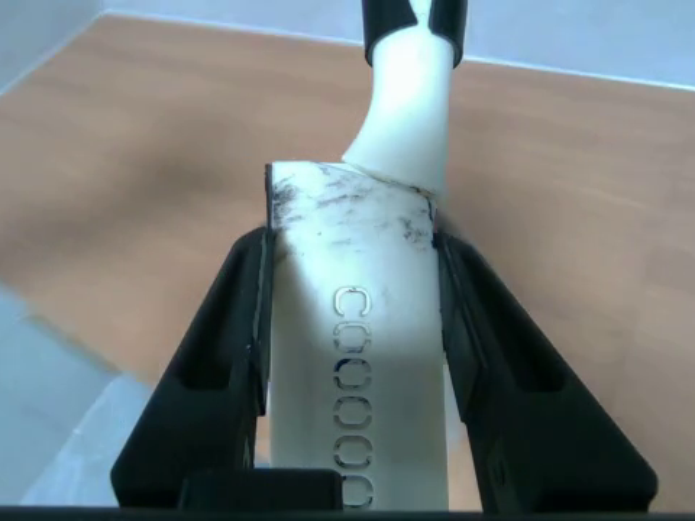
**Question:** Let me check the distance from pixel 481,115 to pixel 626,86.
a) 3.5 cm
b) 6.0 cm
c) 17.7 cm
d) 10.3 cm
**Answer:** c) 17.7 cm

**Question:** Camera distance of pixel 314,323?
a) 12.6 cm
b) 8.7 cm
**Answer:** a) 12.6 cm

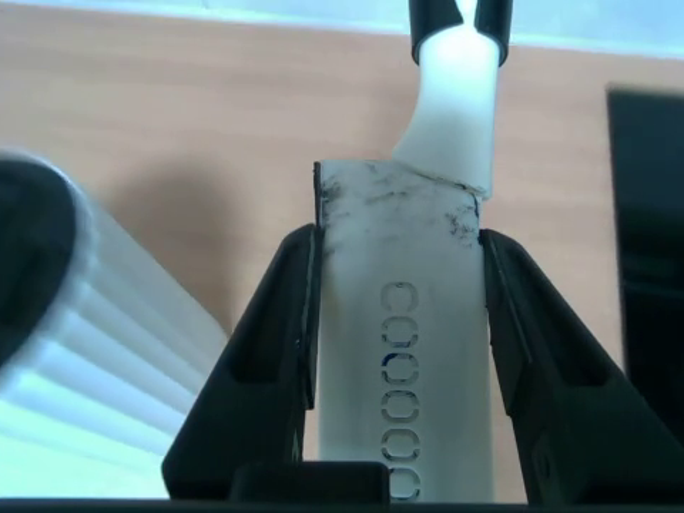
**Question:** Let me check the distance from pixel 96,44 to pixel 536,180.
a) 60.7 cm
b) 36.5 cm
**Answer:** a) 60.7 cm

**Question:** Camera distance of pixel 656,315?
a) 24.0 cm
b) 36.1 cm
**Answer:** b) 36.1 cm

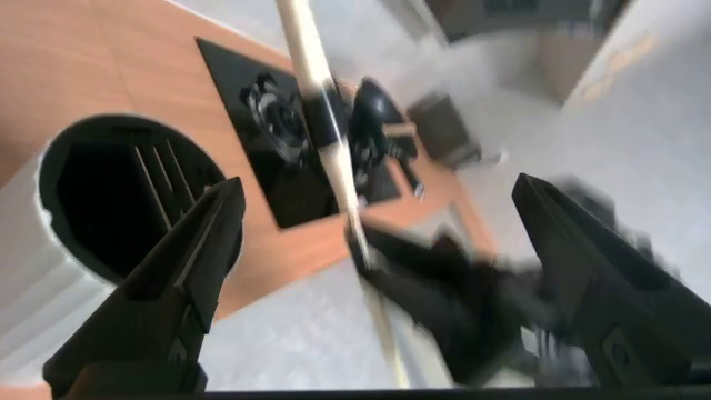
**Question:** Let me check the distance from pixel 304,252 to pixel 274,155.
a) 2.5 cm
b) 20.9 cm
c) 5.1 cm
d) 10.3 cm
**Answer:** b) 20.9 cm

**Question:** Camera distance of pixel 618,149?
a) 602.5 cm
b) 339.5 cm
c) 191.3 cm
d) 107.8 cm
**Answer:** c) 191.3 cm

